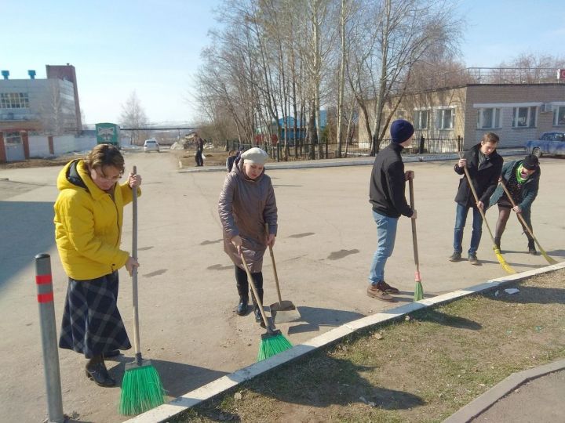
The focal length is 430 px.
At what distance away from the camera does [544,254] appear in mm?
5742

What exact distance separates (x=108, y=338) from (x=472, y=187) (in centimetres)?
449

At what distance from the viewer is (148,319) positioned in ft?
14.1

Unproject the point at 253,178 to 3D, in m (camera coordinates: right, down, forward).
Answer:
(-0.25, -0.29, 3.85)

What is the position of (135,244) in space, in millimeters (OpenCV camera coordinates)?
(-1107, 251, 3268)

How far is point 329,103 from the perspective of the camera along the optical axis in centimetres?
2944

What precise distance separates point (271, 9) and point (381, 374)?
24.2 m

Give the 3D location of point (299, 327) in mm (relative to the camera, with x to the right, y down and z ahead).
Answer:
(157, 1084, 4039)

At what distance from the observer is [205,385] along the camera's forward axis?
3043 mm

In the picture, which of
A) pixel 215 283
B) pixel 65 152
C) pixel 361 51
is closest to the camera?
pixel 215 283

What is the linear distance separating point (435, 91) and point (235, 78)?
13271mm

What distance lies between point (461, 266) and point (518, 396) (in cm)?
301

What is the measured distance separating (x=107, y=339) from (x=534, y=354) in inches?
130

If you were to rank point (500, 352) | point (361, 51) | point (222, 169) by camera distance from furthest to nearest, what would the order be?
point (361, 51)
point (222, 169)
point (500, 352)

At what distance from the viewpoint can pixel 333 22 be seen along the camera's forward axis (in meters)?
24.3

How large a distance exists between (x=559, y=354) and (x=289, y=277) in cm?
291

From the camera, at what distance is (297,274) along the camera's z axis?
18.2 ft

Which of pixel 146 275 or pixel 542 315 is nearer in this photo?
pixel 542 315

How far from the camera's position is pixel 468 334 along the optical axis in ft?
12.4

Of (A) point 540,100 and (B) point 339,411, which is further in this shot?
(A) point 540,100

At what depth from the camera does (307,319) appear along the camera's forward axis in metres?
4.23

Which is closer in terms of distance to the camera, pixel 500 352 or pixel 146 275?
pixel 500 352

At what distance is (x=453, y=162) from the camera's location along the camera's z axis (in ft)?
72.4
